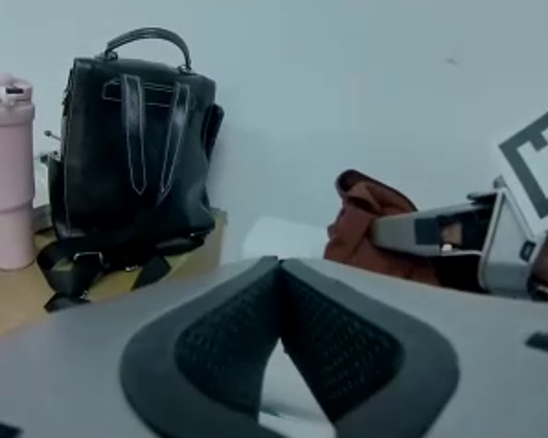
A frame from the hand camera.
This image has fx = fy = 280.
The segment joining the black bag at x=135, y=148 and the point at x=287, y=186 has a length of 0.31 m.
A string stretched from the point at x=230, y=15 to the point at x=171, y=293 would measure 0.57 m.
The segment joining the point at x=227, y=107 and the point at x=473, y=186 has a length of 0.52 m.
